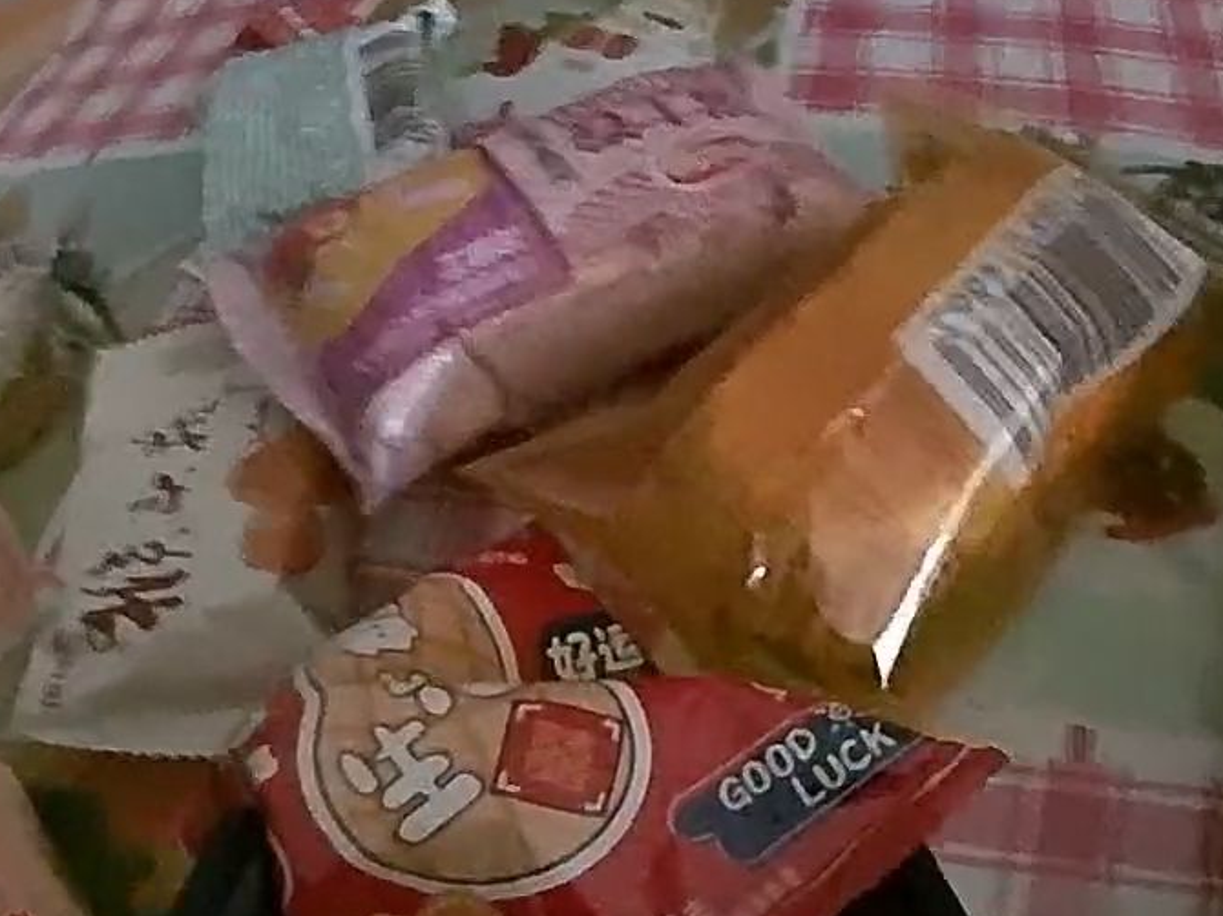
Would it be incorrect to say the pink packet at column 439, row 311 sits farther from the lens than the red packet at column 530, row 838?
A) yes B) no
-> B
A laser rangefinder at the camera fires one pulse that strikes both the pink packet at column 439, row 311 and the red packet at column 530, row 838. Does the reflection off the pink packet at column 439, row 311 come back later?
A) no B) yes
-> B
